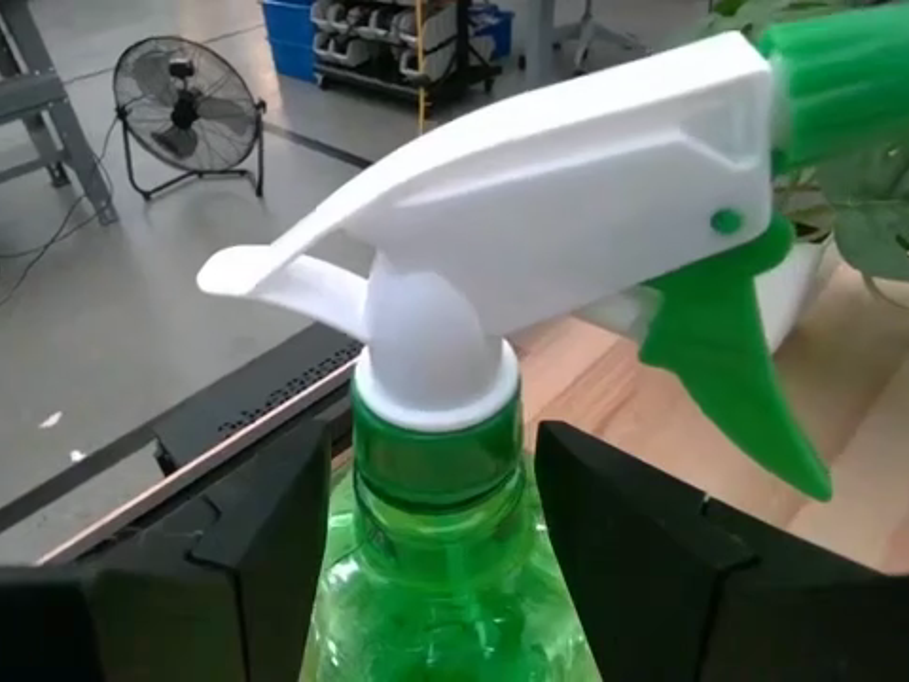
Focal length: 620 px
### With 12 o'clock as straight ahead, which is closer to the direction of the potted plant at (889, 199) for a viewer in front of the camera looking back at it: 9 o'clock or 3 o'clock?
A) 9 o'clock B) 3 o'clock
A) 9 o'clock

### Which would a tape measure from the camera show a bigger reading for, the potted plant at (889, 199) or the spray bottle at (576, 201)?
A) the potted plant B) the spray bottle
A) the potted plant

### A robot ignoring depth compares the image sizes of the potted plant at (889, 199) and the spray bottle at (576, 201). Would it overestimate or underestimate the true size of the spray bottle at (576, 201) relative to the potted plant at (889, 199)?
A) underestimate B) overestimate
B) overestimate

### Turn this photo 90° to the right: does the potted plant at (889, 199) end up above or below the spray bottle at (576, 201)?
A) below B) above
A) below

